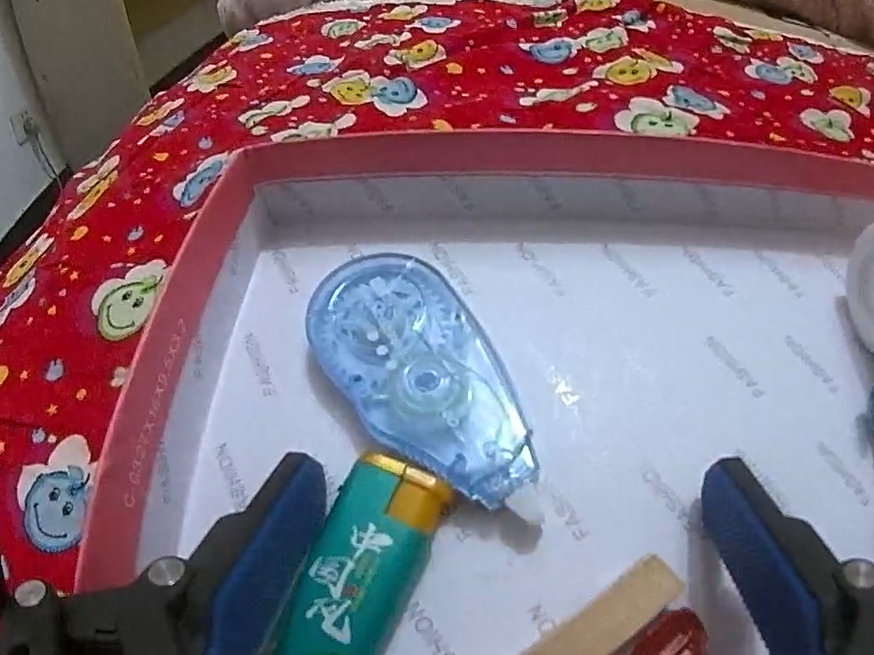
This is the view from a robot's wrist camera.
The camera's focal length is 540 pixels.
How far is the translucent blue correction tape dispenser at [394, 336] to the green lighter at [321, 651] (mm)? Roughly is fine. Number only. 77
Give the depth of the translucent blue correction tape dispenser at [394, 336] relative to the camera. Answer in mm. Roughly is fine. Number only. 131
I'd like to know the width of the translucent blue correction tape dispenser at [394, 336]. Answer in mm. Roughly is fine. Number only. 35
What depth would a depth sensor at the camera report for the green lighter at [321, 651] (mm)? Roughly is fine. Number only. 88
